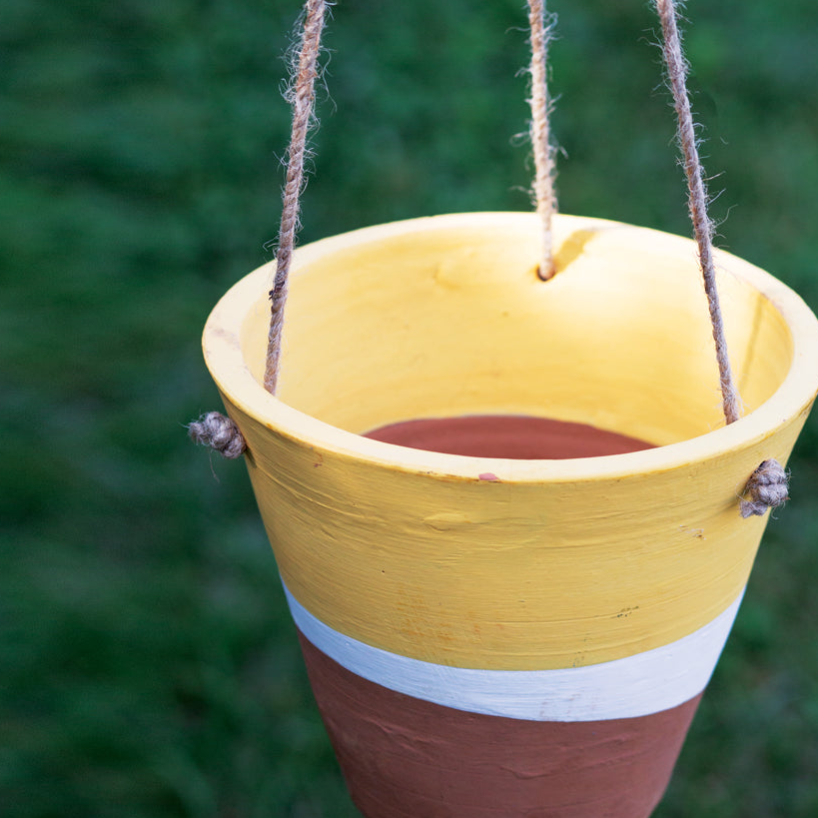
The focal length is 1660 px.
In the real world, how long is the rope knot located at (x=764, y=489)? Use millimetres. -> 15 millimetres
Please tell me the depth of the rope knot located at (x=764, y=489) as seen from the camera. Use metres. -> 0.379 metres
